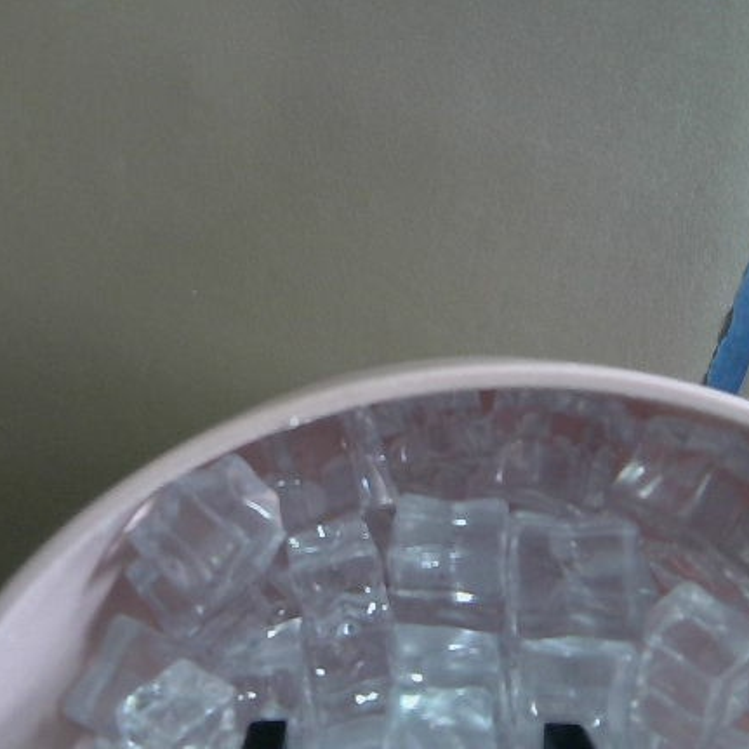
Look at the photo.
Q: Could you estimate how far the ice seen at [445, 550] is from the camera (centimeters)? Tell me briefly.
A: I'd say 16.6 centimeters.
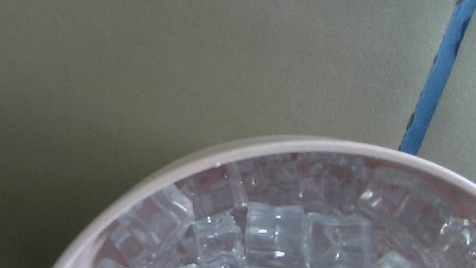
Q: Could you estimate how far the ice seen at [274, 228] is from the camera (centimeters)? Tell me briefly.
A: I'd say 18.9 centimeters.
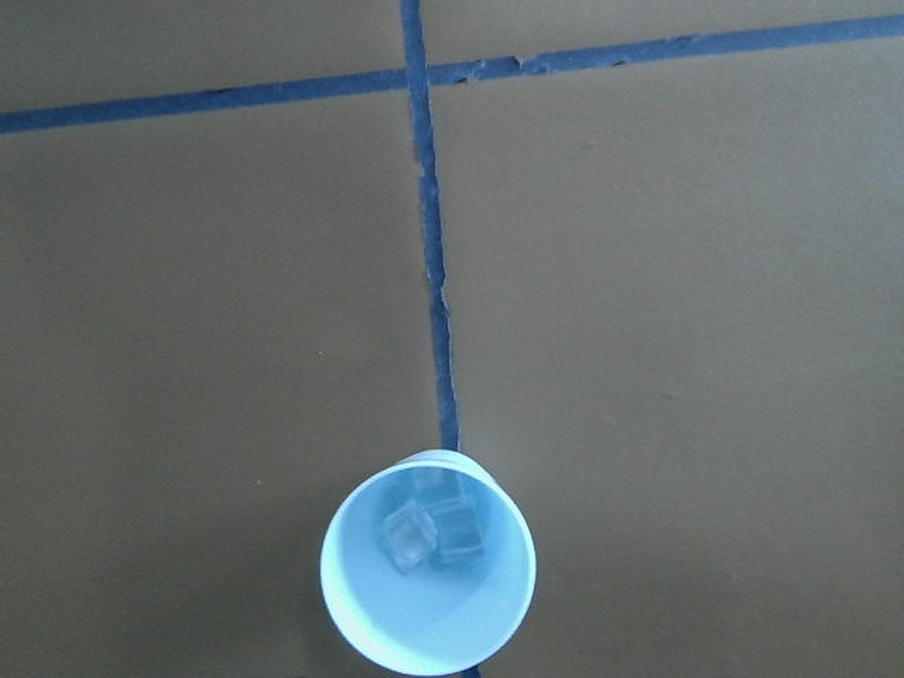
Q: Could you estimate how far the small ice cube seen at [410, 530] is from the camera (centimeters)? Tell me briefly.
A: I'd say 32.2 centimeters.
